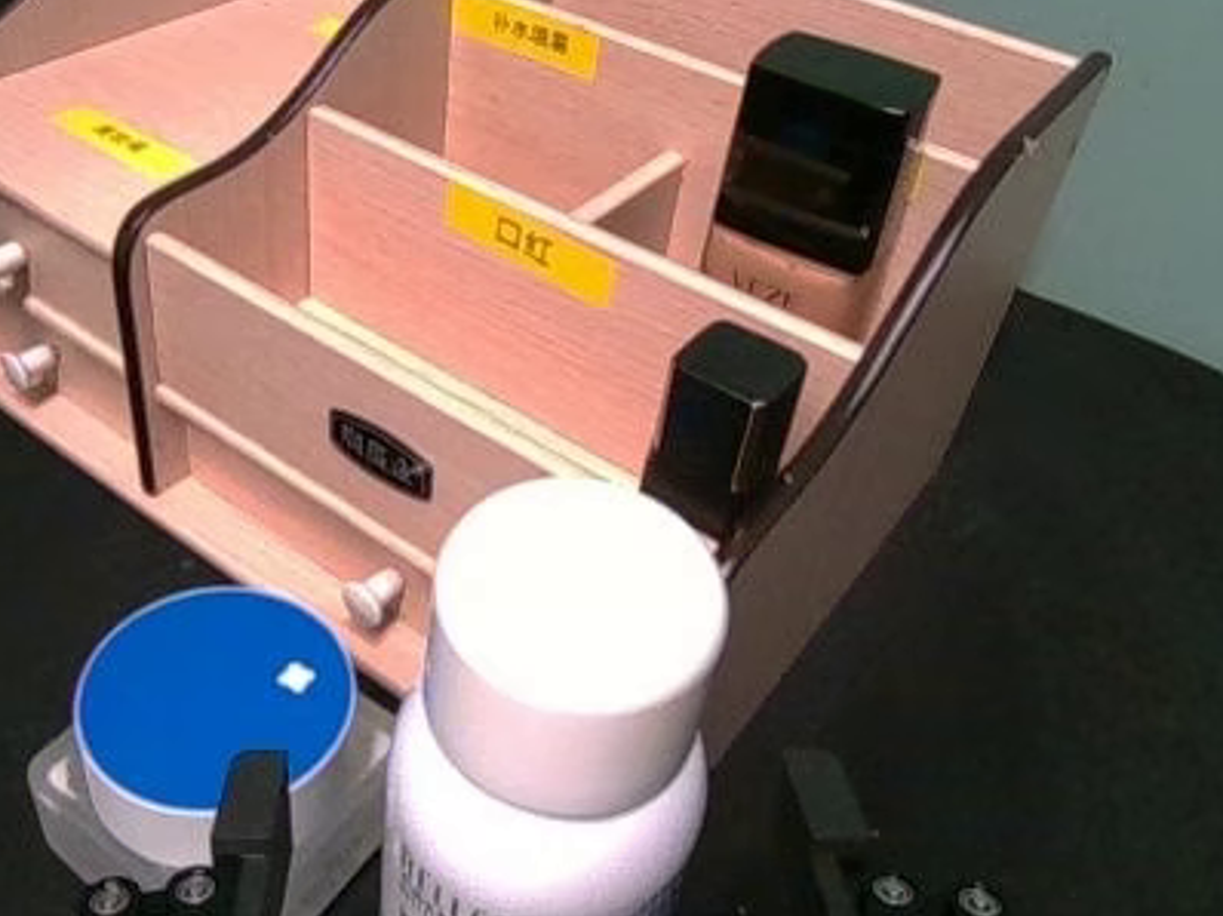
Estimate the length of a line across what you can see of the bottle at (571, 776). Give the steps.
Real span ≈ 4.0 cm
Edges: (391, 755), (705, 793)
Span in pixels = sqrt((705 - 391)^2 + (793 - 755)^2) = 316 px
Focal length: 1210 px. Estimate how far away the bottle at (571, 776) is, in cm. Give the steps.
Depth = focal length * real span / span in pixels = 1210 * 4.0 / 316 = 15.3 cm
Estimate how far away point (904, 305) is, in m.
0.24
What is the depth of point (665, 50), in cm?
31.4
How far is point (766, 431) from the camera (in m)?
0.21
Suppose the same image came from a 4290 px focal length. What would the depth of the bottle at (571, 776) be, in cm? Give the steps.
Depth = focal length * real span / span in pixels = 4290 * 4.0 / 316 = 54.3 cm
